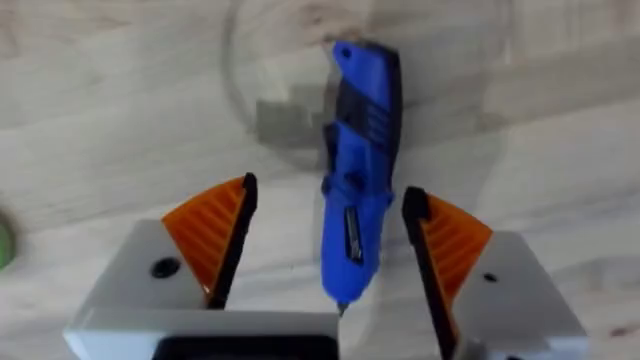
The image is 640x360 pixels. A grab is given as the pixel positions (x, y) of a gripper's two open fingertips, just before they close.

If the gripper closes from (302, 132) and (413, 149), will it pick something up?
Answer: Yes

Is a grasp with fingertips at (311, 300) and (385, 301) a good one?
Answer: No

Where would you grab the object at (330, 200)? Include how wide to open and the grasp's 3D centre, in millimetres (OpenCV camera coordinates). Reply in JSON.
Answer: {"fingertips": [[308, 188], [405, 192]], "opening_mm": 76, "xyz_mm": [25, 12, 284]}

